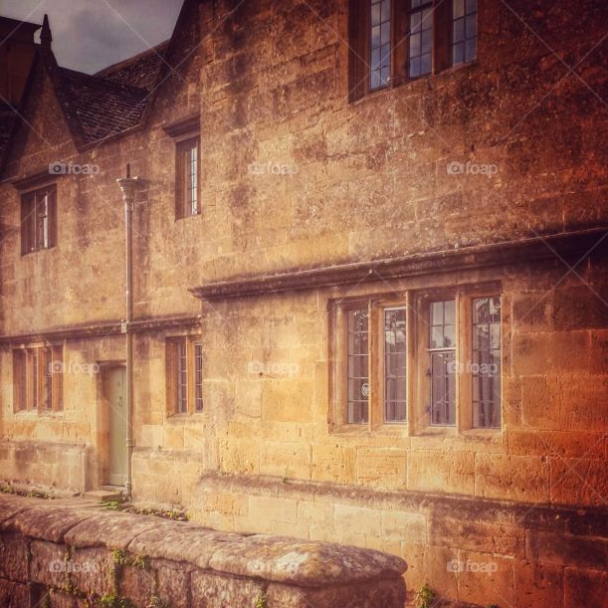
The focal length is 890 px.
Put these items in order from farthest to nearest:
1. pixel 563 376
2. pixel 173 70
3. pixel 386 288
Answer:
pixel 173 70, pixel 386 288, pixel 563 376

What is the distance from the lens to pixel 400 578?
418 cm

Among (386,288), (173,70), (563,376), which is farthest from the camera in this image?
(173,70)

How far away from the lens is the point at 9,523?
5485 mm

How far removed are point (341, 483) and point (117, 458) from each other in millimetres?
7103

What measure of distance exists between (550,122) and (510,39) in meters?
0.87

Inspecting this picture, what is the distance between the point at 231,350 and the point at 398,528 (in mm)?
3059

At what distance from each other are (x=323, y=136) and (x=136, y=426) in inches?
267

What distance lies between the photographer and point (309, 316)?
9.36m

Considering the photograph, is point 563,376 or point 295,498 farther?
point 295,498

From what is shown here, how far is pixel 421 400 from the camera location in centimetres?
852

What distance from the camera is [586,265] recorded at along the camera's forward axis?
23.7 ft

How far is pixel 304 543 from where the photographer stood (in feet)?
13.5

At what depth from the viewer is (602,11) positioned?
24.0 feet

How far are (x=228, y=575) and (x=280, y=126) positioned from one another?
21.5 feet

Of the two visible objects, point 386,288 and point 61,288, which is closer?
point 386,288

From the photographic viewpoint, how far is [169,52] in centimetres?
1469

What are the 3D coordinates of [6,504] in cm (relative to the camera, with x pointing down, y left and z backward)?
(136, 202, -590)

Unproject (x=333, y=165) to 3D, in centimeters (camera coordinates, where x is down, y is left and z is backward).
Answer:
(-141, -30, -926)

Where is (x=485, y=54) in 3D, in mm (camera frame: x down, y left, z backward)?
(-2189, -1584, -8072)

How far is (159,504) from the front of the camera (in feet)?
44.2

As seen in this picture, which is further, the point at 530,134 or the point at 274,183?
the point at 274,183

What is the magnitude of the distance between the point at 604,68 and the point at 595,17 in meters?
0.43
